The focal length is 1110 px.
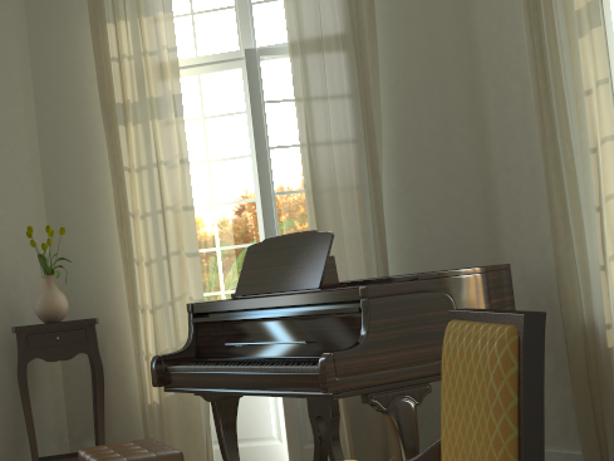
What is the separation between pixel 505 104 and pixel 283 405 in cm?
224

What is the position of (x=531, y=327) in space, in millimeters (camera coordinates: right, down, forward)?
(458, 198, 2320)

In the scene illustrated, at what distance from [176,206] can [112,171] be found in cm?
46

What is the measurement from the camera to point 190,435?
6858mm

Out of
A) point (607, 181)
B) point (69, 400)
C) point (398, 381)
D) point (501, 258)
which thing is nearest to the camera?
point (398, 381)

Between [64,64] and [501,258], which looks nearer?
[501,258]

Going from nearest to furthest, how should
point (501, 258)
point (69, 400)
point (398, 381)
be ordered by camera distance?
point (398, 381) < point (501, 258) < point (69, 400)

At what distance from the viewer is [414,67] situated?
22.4 feet

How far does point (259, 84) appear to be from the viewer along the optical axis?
6.97 meters

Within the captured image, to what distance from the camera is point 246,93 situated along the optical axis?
23.9ft

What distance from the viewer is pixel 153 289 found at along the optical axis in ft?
22.4

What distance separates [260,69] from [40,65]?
1.47 meters

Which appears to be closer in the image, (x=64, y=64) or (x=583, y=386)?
(x=583, y=386)

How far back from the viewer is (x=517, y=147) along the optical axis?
6.50 m

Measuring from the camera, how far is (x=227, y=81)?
7.33 metres

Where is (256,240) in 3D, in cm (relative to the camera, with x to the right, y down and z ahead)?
(-33, 7, 727)

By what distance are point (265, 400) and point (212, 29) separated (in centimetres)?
246

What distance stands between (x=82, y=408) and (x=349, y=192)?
2227 millimetres

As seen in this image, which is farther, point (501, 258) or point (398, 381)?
point (501, 258)

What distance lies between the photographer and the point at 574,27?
5.90 m

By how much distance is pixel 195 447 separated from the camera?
6.87 m

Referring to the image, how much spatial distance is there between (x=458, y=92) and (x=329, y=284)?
223cm

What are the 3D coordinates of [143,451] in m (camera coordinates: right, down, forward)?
(-0.70, 0.94, 4.69)
